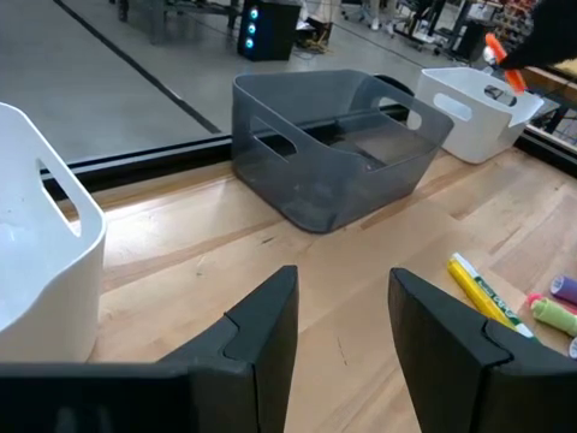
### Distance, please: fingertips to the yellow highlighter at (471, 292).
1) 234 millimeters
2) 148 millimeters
1

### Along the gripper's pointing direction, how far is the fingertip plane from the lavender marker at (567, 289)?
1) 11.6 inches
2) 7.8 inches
2

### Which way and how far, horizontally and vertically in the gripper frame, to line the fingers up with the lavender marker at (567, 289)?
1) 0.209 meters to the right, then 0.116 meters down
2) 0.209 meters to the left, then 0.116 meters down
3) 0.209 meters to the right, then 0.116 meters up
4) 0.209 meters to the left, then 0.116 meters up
1

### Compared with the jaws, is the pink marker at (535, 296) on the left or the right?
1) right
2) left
1

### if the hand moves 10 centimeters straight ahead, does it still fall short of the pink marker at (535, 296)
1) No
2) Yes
2

